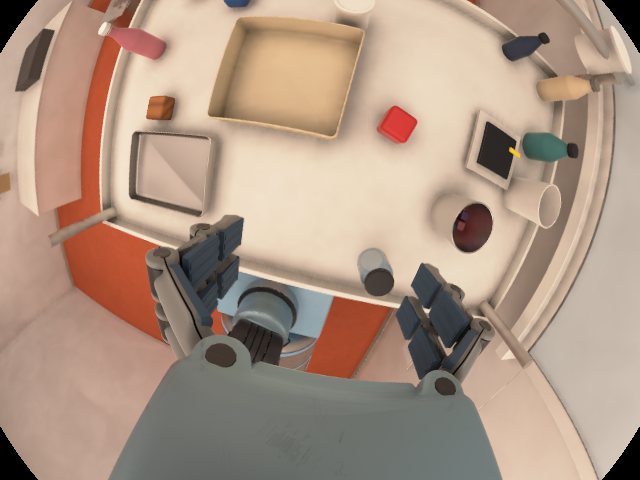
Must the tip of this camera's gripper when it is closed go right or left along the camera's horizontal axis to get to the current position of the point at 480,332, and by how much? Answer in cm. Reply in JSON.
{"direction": "right", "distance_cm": 6.8}

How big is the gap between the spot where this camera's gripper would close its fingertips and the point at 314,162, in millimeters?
279

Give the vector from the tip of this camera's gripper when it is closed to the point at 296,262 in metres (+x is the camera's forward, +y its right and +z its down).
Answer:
(0.304, -0.053, 0.024)

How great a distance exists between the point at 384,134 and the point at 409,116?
0.054 metres

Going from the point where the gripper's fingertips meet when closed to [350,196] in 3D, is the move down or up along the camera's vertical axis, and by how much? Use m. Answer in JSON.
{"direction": "up", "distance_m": 0.100}

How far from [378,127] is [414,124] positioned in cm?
6.0

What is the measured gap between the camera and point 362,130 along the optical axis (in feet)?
1.153

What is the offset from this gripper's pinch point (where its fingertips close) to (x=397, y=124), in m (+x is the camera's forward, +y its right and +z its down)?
(0.153, 0.115, -0.200)

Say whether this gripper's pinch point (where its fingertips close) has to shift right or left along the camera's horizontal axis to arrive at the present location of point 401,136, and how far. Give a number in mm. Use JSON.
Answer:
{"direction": "right", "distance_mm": 122}

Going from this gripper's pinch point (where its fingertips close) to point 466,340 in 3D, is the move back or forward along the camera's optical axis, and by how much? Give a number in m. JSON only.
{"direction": "back", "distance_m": 0.076}

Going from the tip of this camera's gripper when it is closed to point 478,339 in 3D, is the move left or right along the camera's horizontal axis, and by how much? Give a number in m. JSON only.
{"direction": "right", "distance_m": 0.063}

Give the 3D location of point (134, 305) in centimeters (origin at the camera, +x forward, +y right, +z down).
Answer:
(164.2, -187.8, 66.3)

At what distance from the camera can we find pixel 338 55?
297 millimetres

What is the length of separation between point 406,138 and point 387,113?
0.050m

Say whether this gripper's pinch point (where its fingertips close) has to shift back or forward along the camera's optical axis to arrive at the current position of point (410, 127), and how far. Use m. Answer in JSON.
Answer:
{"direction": "forward", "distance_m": 0.152}

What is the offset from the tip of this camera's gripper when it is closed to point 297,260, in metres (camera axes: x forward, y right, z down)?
(0.302, -0.050, 0.020)

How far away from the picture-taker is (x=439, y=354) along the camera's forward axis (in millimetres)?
102

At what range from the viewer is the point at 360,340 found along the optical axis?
61.77 inches

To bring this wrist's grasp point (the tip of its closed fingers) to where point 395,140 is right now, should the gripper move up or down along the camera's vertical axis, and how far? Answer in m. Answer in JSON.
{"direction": "up", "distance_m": 0.184}

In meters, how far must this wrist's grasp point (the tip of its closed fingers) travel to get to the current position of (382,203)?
0.288
